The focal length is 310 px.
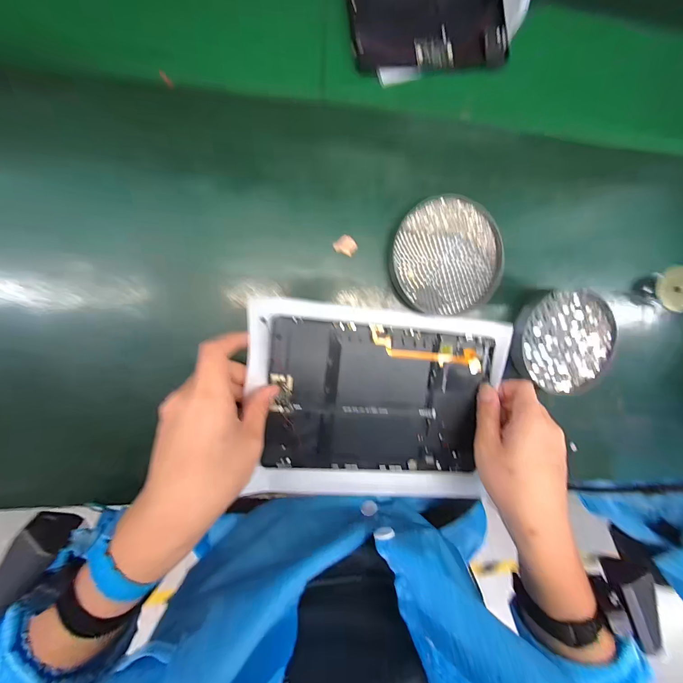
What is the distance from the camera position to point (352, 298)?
322 millimetres

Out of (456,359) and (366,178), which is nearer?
(366,178)

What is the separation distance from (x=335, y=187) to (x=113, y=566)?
348mm

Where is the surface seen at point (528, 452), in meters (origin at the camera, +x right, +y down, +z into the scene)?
(0.169, 0.101, 0.285)

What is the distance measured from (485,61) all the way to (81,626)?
0.590m

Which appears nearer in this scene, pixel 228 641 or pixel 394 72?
pixel 228 641

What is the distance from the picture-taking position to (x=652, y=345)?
1.302ft

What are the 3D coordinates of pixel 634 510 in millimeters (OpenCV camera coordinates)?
(594, 343, 637)

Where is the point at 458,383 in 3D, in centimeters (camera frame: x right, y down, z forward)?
(12.8, 4.6, 34.4)

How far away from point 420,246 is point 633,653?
414 mm

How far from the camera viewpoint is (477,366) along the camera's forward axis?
34.6 cm

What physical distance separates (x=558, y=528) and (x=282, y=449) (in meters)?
0.259

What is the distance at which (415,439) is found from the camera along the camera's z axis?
1.144ft

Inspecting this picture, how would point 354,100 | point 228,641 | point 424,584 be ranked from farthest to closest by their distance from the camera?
point 354,100, point 424,584, point 228,641

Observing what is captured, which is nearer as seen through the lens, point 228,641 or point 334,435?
point 228,641

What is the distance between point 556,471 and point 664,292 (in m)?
0.173

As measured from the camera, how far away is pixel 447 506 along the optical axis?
0.462m

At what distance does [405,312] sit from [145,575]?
29.8 centimetres

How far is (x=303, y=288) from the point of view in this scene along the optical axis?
1.022 feet

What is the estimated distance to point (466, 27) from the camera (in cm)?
31.0

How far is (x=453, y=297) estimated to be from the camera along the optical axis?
0.331 meters

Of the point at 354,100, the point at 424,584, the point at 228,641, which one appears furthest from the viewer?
the point at 354,100

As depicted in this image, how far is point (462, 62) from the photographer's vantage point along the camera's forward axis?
315mm
